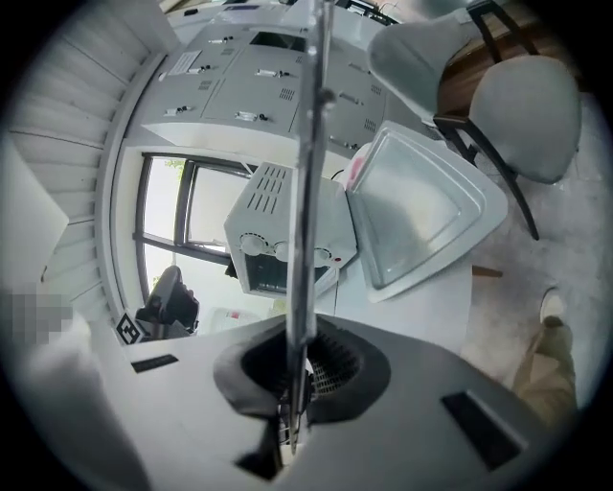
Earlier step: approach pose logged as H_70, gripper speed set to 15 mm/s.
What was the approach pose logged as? H_70
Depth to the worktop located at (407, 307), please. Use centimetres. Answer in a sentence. Its depth is about 16.5 cm.
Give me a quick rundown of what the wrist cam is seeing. It's a fisheye view of a room with a pale countertop oven that has knobs on the front, and a big light-coloured tray beside it. Grey cabinets with handles and a window are behind, and there are padded chairs off to the right. Someone's leg and shoe show at the lower right.
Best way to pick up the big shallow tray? Grip it by the rim and keep it level.
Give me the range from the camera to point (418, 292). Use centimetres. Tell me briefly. 15.7 cm from the camera.
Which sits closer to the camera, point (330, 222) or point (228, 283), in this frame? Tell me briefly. Point (330, 222), it seems.
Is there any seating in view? Yes, there are grey padded chairs at the upper right.
